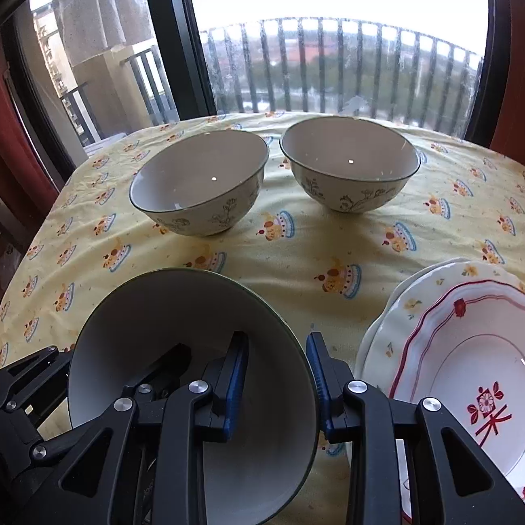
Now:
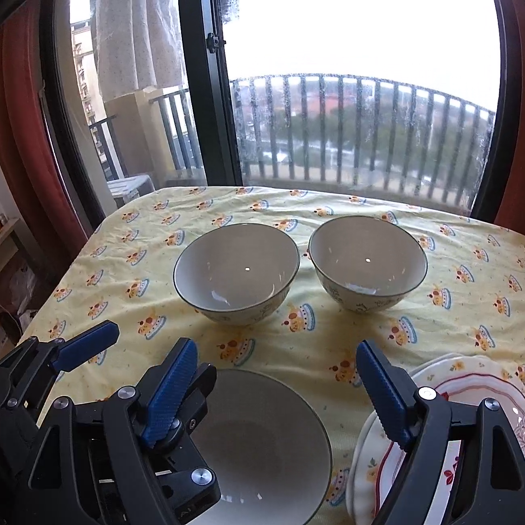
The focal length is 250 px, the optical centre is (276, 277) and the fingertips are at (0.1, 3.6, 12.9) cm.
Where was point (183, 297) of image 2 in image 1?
[139, 207]
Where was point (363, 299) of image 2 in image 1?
[348, 188]
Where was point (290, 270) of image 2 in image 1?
[257, 163]
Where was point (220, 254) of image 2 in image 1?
[182, 165]
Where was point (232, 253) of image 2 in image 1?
[196, 163]
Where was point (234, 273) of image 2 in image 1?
[199, 182]
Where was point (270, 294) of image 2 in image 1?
[233, 186]
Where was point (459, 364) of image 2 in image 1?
[471, 269]
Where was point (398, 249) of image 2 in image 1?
[384, 144]
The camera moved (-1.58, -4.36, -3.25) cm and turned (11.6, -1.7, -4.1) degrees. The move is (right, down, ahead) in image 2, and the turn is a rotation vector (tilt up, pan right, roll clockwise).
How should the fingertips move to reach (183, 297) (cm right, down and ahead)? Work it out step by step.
Same point in image 1: (139, 207)
Lens distortion: too large to triangulate
Depth by eye ≈ 20.2 cm
Right of the camera ≈ -8.0 cm
Down from the camera ≈ 1.7 cm
From the fingertips = (right, down, depth) - fingertips = (-8.0, 1.7, 20.2) - (0.1, 3.6, 12.9) = (-8.1, -1.9, 7.3) cm
Between the fingers? no
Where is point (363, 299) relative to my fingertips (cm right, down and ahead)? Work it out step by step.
Same point in image 1: (348, 188)
Lens distortion: too large to triangulate
Depth by eye ≈ 20.2 cm
Right of the camera ≈ 7.4 cm
Down from the camera ≈ 1.8 cm
From the fingertips = (right, down, depth) - fingertips = (7.4, 1.8, 20.2) - (0.1, 3.6, 12.9) = (7.3, -1.8, 7.3) cm
Between the fingers? no
